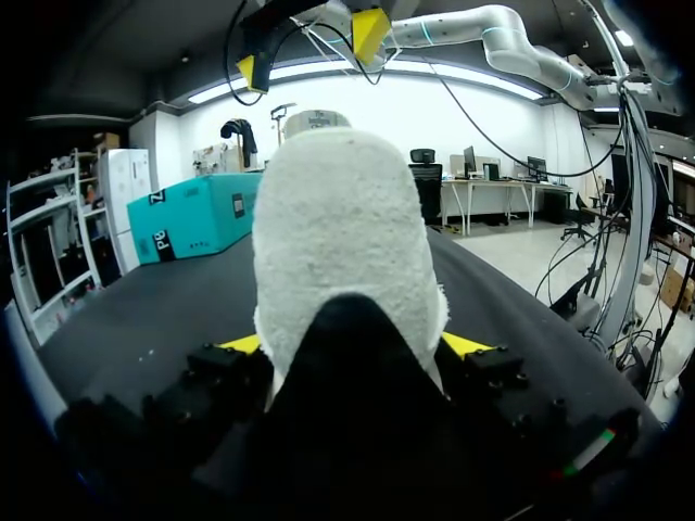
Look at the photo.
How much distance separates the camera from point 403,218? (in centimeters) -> From the lens, point 403,218 is about 6.4 centimeters away.
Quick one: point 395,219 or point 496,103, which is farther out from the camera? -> Looking at point 496,103 and point 395,219, the one further back is point 496,103.
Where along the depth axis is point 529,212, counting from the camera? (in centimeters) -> Measured from the camera, point 529,212 is 278.8 centimeters away.
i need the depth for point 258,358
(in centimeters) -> From where the picture was taken, point 258,358 is about 7.9 centimeters away.
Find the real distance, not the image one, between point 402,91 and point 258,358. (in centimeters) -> The 3D distance between point 402,91 and point 258,358 comes to 361.7 centimeters.
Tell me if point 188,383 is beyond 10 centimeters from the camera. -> No.
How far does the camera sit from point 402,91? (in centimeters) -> From the lens, point 402,91 is about 265.3 centimeters away.
